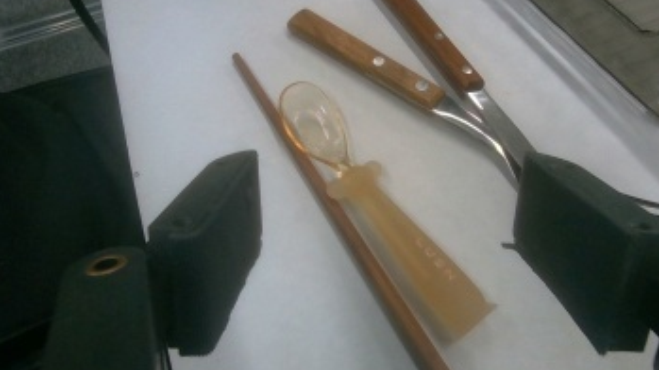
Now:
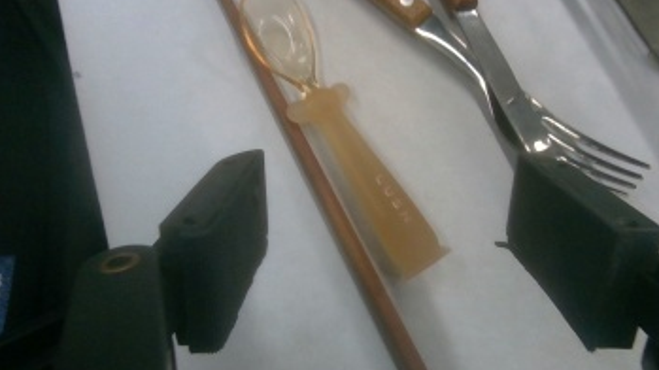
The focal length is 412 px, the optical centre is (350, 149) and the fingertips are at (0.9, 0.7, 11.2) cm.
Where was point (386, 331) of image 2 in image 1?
out of view
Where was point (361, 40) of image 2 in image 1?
[386, 124]
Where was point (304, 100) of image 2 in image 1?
[341, 178]
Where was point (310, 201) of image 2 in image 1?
[355, 272]
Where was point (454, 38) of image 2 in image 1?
[468, 114]
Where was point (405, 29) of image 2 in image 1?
[423, 111]
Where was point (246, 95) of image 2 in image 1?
[287, 179]
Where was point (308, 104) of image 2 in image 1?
[345, 181]
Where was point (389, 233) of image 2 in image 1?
[435, 294]
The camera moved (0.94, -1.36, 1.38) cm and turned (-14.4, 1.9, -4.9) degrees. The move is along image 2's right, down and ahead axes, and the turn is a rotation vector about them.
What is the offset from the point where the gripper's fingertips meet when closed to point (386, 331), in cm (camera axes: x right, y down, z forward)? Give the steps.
In image 1: out of view, so can't triangulate
Depth by eye ≈ 14.7 cm
Right of the camera = (x - centre x) × depth / focal length = (386 - 350) × 14.7 / 412 = 1.3 cm
Down from the camera = (y - centre y) × depth / focal length = (331 - 149) × 14.7 / 412 = 6.5 cm
Offset = (right, down, depth) - fingertips = (1.3, 6.5, 14.7) - (0.9, 0.7, 11.2) = (0.4, 5.8, 3.5) cm
Between the fingers? no
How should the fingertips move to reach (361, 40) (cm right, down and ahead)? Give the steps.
In image 1: (386, 124)
Lens distortion: small
Without the rotation = (386, 124) rotated by (14.4, -1.9, 4.9) degrees = (380, 19)
Shift in y = 19 - 40 = -21 px
Pixels from centre = 19 - 149 = -130 px
Depth = (focal length × move down - pixels from centre × move ahead) / shift = (412 × (-1.36) - (-130) × 1.38) / (-21) = (-560.32 - (-179.4)) / (-21) = -380.92 / (-21) = 18.1 cm
Right of the camera = (x - centre x) × depth / focal length = (361 - 350) × 18.1 / 412 = 0.5 cm
Down from the camera = (y - centre y) × depth / focal length = (40 - 149) × 18.1 / 412 = -4.8 cm
Offset = (right, down, depth) - fingertips = (0.5, -4.8, 18.1) - (0.9, 0.7, 11.2) = (-0.4, -5.5, 6.9) cm
Between the fingers? no
